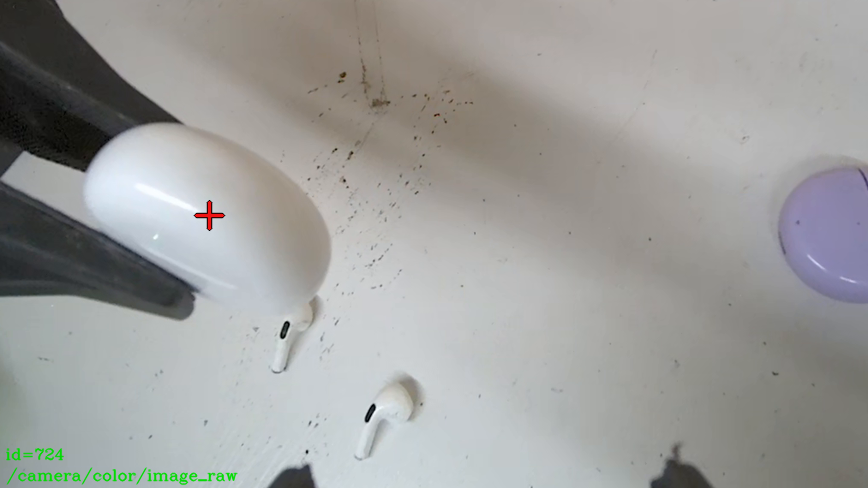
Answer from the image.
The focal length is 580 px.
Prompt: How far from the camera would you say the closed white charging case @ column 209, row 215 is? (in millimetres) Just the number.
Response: 107

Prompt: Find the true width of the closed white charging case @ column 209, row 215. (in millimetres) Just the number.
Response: 27

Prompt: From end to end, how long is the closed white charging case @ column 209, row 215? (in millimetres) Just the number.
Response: 48

